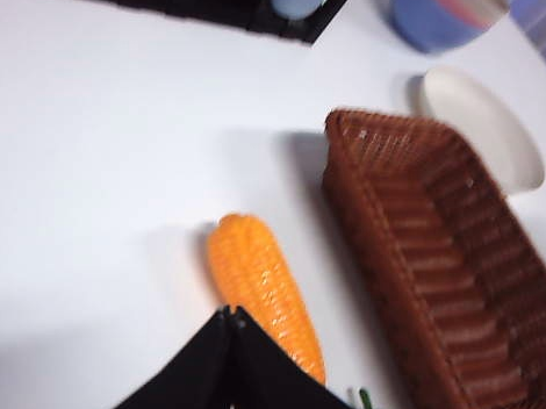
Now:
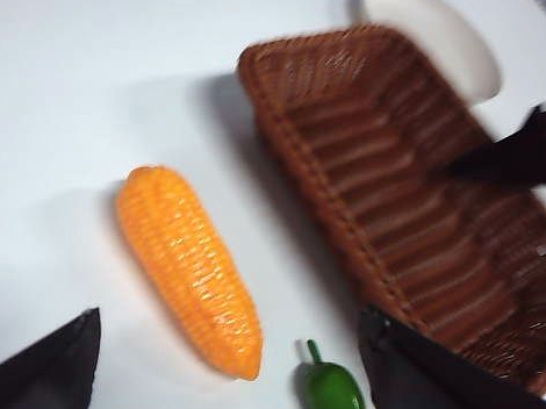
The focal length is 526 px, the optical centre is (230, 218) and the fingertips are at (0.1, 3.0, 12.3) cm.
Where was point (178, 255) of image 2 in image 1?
[262, 294]
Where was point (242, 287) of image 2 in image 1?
[312, 330]
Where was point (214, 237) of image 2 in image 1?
[292, 283]
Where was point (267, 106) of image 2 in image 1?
[350, 163]
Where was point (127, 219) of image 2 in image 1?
[218, 257]
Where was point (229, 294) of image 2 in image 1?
[302, 335]
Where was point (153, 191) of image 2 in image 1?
[245, 236]
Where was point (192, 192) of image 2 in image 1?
[275, 240]
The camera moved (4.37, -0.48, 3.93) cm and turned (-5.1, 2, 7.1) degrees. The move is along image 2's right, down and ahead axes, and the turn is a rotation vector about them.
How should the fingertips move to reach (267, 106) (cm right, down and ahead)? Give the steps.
Match in image 1: (350, 163)
Lens distortion: small
Corrected for the turn = (350, 163) rotated by (5.1, -2, -7.1) degrees = (322, 102)
Parallax in x = 322 - 267 = 55 px
Pixels from centre = 322 - 230 = 92 px
Depth = (focal length * move right - pixels from centre * move ahead) / parallax = (526 * 4.37 - 92 * 3.93) / 55 = (2298.62 - 361.56) / 55 = 1937.06 / 55 = 35.2 cm
Right of the camera = (x - centre x) * depth / focal length = (267 - 230) * 35.2 / 526 = 2.5 cm
Down from the camera = (y - centre y) * depth / focal length = (106 - 218) * 35.2 / 526 = -7.5 cm
Offset = (right, down, depth) - fingertips = (2.5, -7.5, 35.2) - (0.1, 3.0, 12.3) = (2.4, -10.5, 22.9) cm
Between the fingers? no
